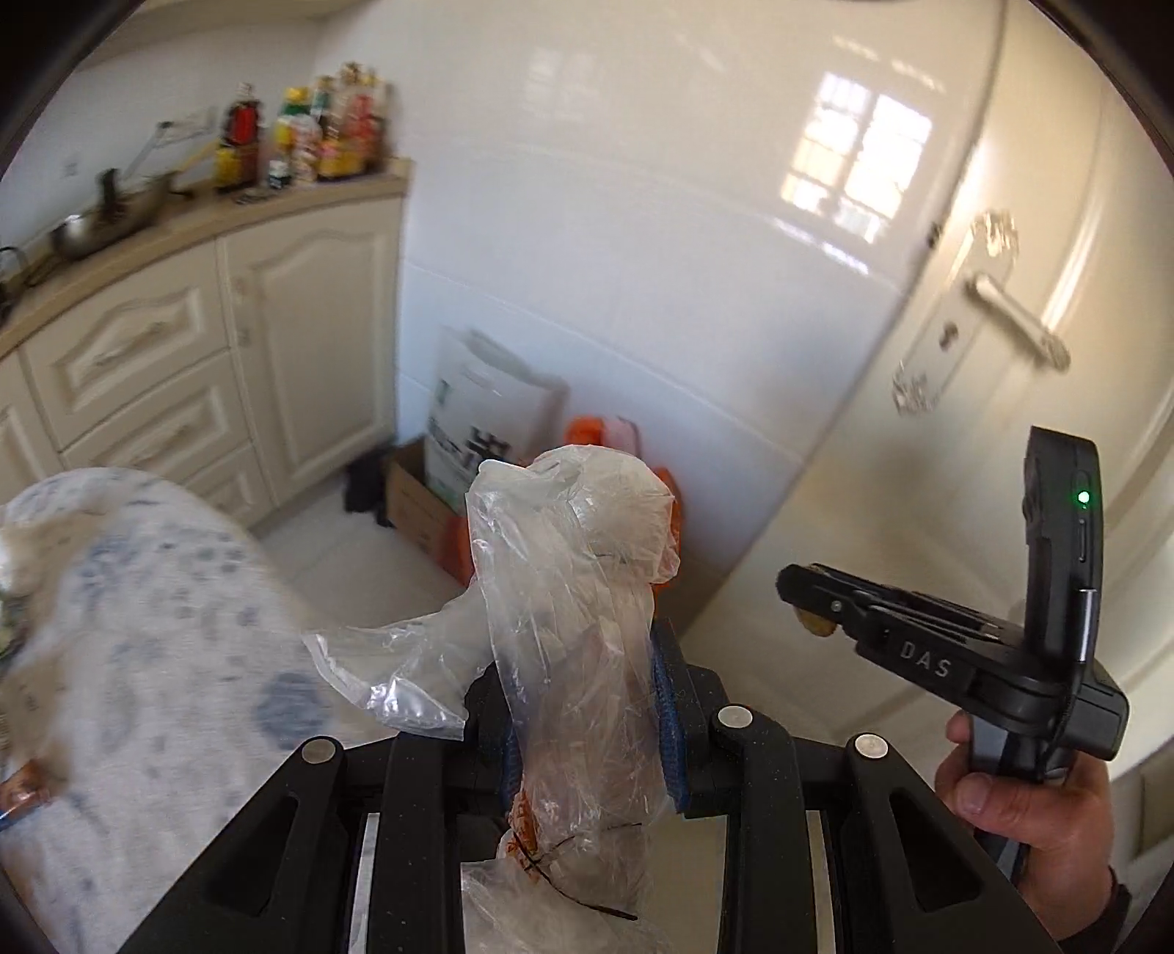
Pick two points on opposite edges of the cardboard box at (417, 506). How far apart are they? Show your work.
Physical span ≈ 27.2 cm
Endpoints: (393, 451), (442, 560)
Apparent span = √((442 - 393)² + (560 - 451)²) = 120 px
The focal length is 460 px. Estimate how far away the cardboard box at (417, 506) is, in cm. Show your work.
Depth = focal length · physical span / apparent span = 460 · 27.2 / 120 = 104.3 cm
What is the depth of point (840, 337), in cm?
51.0
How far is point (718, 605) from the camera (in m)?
0.704
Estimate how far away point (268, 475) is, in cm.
87.2
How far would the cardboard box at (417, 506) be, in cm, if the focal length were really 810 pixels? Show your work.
Depth = focal length · physical span / apparent span = 810 · 27.2 / 120 = 183.6 cm
